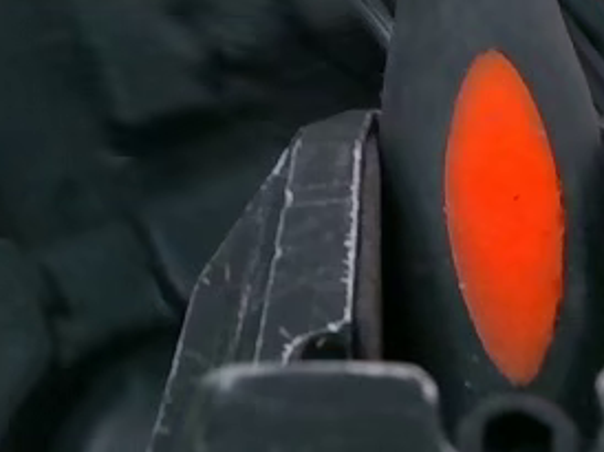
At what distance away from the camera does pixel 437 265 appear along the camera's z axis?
0.082m

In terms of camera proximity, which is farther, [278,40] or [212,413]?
[278,40]

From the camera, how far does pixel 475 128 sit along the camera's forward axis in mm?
88

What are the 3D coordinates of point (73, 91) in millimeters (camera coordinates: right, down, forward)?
(-48, -29, 191)

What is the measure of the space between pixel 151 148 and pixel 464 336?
12.1 centimetres

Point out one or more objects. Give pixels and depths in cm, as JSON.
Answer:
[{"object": "screwdriver", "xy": [479, 12], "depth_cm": 9.6}]

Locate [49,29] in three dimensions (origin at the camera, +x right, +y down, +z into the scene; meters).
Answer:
(-0.055, -0.044, 0.197)

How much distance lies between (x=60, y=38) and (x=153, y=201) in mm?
48

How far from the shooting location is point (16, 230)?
17.1 cm

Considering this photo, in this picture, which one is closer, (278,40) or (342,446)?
(342,446)

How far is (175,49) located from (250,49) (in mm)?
16

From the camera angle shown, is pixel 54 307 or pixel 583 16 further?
pixel 583 16

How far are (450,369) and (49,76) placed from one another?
5.47 inches

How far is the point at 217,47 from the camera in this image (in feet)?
0.637

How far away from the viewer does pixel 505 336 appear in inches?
3.07

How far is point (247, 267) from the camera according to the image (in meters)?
0.072

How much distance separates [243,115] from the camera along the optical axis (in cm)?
19.5

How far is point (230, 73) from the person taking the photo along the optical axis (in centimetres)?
19.5
